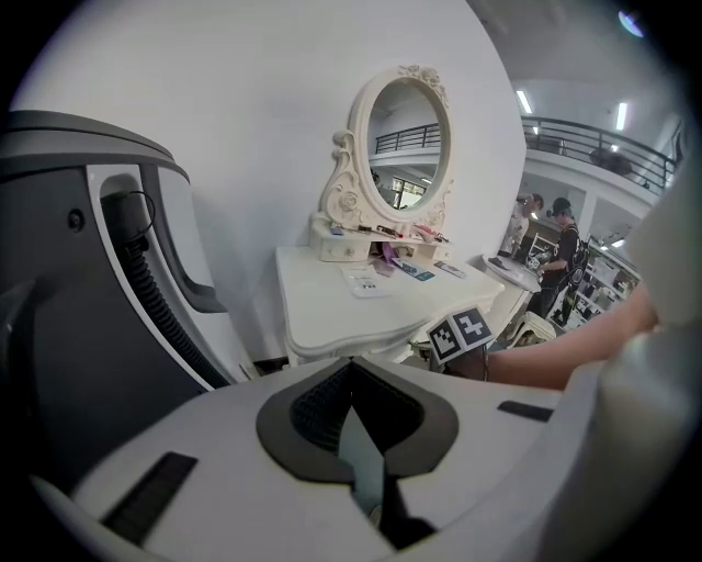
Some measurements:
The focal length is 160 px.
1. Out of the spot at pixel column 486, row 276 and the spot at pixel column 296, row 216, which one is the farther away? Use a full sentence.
Comparing the spot at pixel column 486, row 276 with the spot at pixel column 296, row 216, the object at greater depth is the spot at pixel column 486, row 276.
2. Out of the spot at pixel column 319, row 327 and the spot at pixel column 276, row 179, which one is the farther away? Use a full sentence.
Comparing the spot at pixel column 319, row 327 with the spot at pixel column 276, row 179, the object at greater depth is the spot at pixel column 276, row 179.
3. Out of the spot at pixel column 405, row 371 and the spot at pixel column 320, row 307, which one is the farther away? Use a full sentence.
Comparing the spot at pixel column 405, row 371 with the spot at pixel column 320, row 307, the object at greater depth is the spot at pixel column 320, row 307.
